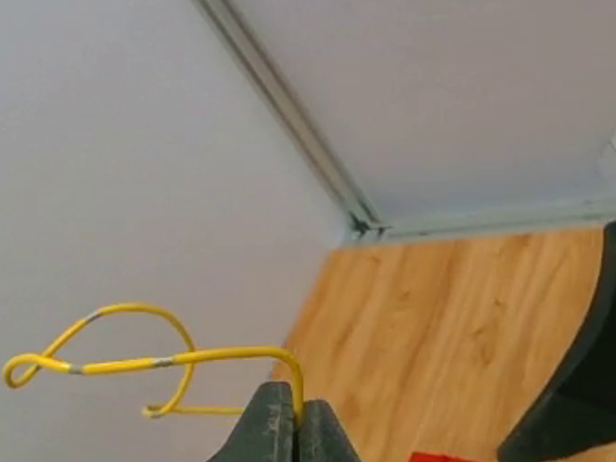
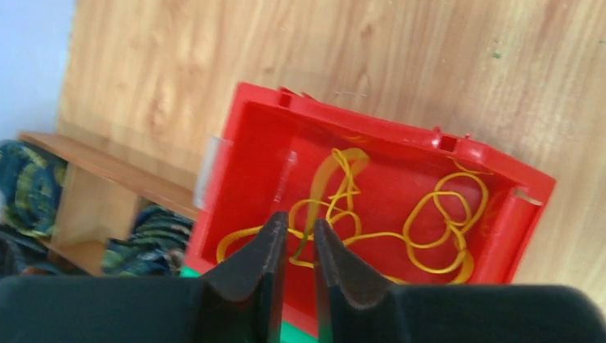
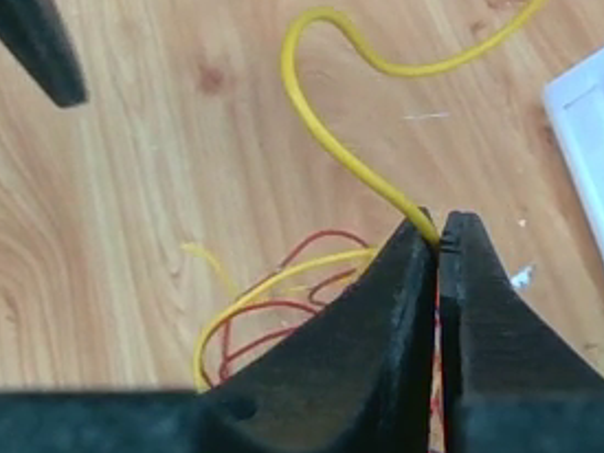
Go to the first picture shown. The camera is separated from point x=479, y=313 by 84.4 cm.
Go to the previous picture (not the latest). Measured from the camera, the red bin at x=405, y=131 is 17.1 cm away.
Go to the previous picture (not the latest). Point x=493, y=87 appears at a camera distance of 22.5 cm.
